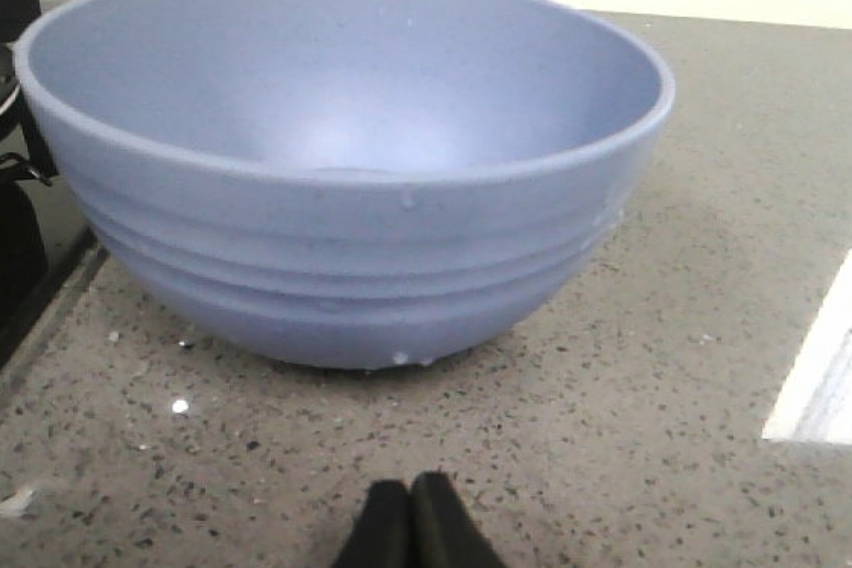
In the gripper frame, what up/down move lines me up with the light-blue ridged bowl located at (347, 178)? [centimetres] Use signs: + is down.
-5

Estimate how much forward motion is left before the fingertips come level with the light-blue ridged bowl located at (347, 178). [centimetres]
2

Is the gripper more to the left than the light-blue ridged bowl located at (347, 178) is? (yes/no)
no

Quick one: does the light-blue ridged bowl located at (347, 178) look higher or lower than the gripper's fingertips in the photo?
higher

